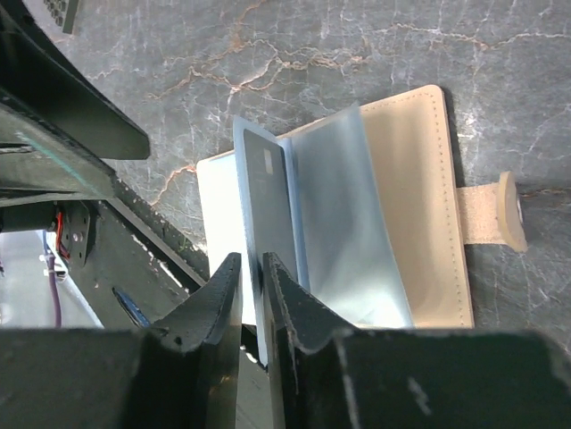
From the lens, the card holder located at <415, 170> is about 16.1 cm away.
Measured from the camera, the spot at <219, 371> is 6.0 cm away.
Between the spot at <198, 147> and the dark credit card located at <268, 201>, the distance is 11.4 cm.
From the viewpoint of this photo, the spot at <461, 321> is 15.4 cm away.
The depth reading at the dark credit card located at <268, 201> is 16.5 cm.
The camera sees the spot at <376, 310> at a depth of 17.7 cm.
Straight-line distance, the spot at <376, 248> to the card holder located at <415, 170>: 3.7 cm.
